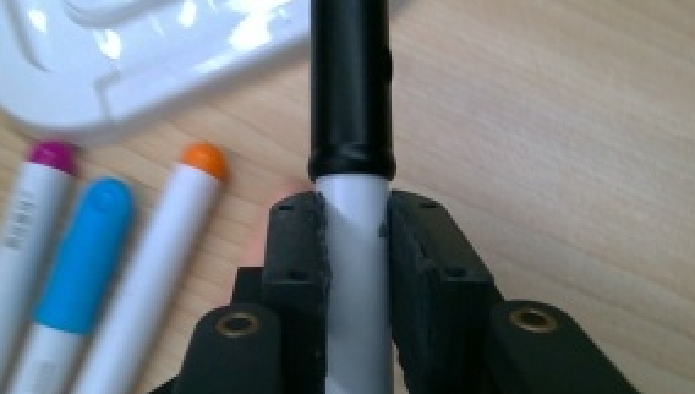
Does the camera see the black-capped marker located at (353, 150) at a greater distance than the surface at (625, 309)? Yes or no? no
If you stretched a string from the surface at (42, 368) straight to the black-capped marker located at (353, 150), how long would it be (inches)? 4.6 inches
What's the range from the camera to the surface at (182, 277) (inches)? 6.5 inches
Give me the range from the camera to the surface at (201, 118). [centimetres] 17.9 centimetres
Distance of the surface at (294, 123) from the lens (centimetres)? 17.7 centimetres
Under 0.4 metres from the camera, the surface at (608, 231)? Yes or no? yes
